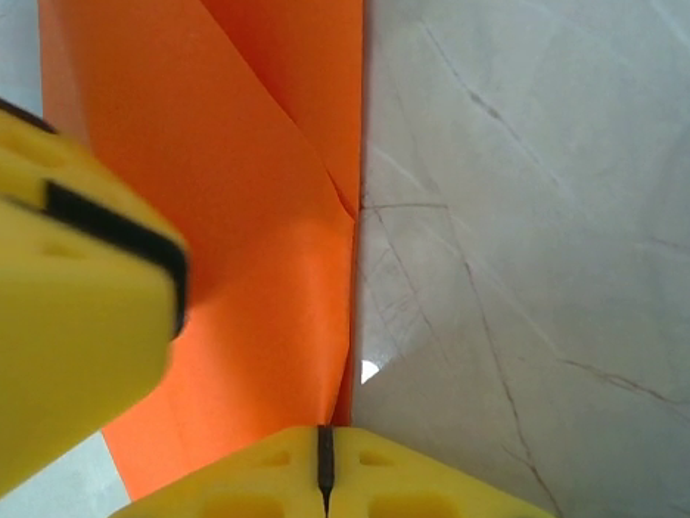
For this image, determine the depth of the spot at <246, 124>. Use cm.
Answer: 9.0 cm
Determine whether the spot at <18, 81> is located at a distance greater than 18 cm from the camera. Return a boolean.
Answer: false
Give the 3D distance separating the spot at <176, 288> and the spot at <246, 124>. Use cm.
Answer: 2.9 cm
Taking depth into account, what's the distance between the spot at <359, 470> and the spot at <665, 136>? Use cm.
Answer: 5.3 cm
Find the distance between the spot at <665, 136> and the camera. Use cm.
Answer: 6.1 cm
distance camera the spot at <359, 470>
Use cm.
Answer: 7.6 cm
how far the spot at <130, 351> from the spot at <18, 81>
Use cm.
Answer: 10.8 cm
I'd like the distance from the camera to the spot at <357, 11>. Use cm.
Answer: 7.9 cm
